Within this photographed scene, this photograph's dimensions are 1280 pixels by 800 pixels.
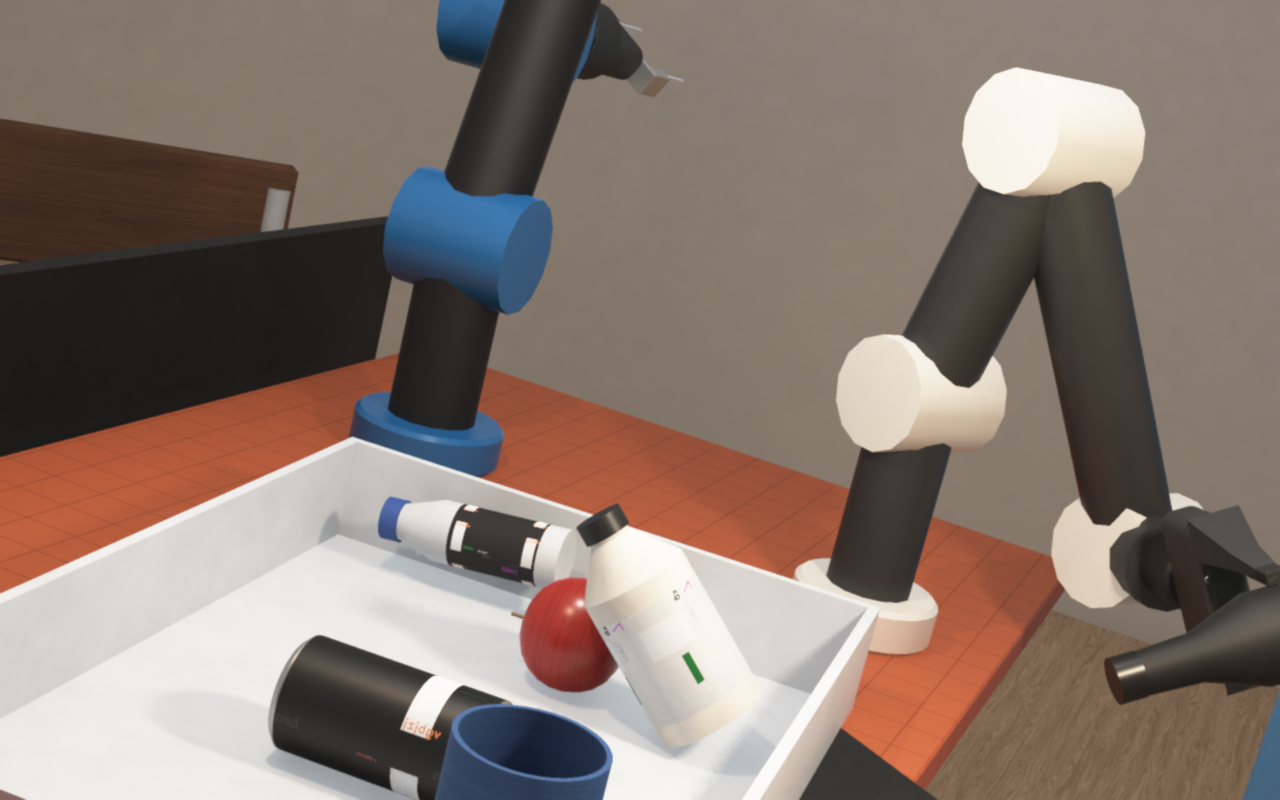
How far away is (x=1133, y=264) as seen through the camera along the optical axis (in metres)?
4.118

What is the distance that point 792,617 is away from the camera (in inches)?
52.70

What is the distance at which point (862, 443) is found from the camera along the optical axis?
1443 mm

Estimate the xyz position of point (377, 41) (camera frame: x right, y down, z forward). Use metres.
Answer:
(-0.626, -0.854, 4.665)

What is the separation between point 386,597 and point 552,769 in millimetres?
381

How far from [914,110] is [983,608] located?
274.4cm

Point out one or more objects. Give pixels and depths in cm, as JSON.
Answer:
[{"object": "bottle", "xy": [663, 631], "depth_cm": 116.5}]

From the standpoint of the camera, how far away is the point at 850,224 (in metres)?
4.322

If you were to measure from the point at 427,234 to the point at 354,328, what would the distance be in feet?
1.446

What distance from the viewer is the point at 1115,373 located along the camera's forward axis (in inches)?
55.25

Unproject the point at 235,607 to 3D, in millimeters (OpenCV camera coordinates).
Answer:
(-260, 133, 1256)

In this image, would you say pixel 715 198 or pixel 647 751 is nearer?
pixel 647 751

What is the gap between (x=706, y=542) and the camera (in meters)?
1.623

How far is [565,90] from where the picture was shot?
1624 millimetres

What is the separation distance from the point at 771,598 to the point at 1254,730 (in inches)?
109.92

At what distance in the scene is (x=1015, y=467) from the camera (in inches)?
168.23

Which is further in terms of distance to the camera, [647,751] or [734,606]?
[734,606]
